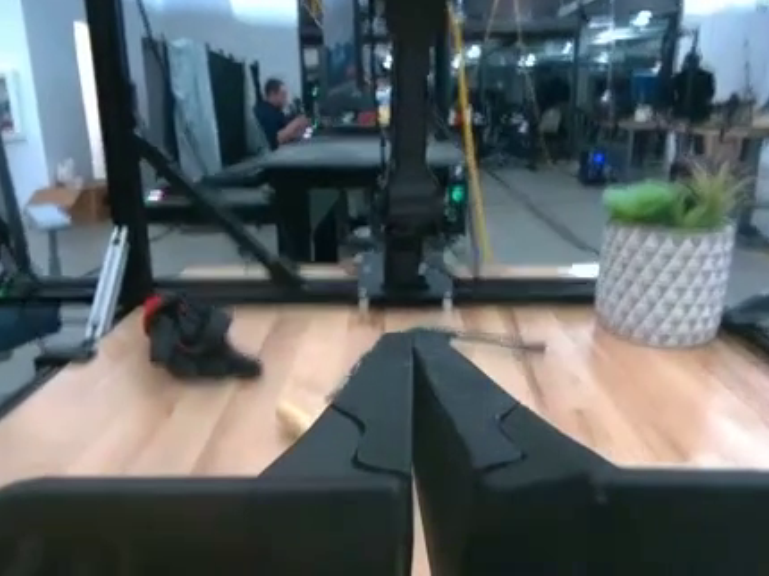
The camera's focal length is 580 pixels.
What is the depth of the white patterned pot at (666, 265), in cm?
63.0
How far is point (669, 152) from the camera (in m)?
5.44
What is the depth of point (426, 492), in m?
0.09
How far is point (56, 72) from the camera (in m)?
5.29
